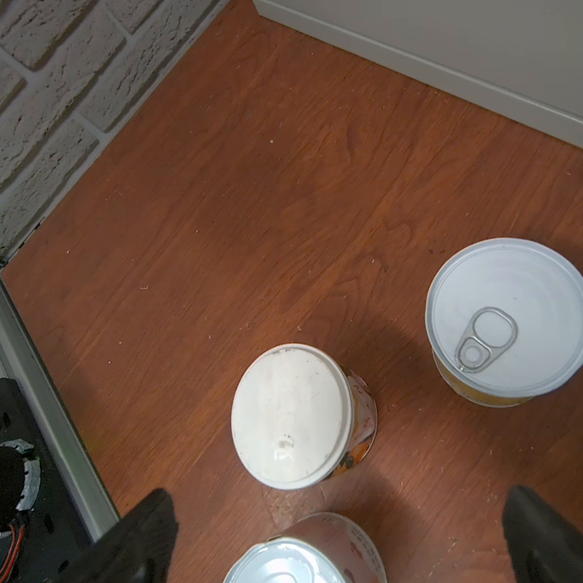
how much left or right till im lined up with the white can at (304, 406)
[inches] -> 0.6 inches to the left
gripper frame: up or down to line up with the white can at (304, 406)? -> down
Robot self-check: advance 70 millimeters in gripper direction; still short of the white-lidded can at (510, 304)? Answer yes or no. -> yes
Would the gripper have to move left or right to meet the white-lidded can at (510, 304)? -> right
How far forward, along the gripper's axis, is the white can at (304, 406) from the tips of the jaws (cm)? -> 7.3 centimeters
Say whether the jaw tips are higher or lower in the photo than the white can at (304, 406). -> lower
